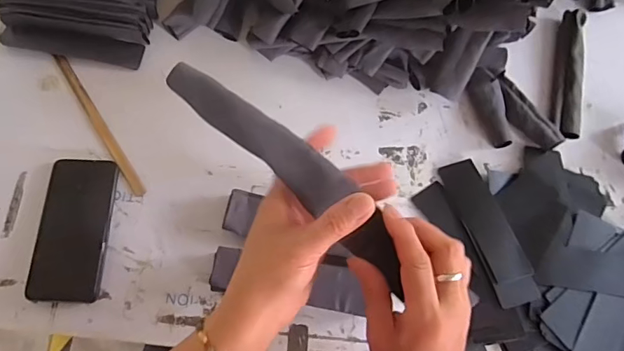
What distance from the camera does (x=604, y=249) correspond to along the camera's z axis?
570 millimetres

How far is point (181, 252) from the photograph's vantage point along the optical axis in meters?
0.52

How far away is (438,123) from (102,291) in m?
0.46

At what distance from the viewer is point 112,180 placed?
0.53 metres

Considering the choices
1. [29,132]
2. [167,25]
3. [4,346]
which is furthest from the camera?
[4,346]

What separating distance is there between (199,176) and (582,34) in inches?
21.79

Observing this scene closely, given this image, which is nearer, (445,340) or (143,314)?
(445,340)

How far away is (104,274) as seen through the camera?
1.625ft

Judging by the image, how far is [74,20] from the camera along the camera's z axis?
1.899 ft

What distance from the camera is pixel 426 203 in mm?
584

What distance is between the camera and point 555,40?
67.5cm

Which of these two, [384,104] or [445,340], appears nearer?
[445,340]

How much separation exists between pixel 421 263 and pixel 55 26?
1.799 feet

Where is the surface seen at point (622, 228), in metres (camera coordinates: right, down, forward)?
(0.362, 0.063, 0.590)

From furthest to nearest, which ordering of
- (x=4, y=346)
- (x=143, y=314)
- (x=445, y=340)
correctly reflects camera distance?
(x=4, y=346)
(x=143, y=314)
(x=445, y=340)

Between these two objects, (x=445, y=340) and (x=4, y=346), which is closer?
(x=445, y=340)

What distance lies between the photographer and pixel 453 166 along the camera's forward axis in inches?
23.64

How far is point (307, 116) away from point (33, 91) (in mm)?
356

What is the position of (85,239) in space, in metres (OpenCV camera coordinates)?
(-0.261, 0.074, 0.504)

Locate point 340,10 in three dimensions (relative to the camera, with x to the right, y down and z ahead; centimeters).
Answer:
(3.2, -19.7, 55.7)

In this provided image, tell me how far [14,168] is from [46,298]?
0.552ft

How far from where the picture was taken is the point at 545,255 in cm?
55.8

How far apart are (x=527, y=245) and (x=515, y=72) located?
0.813 ft
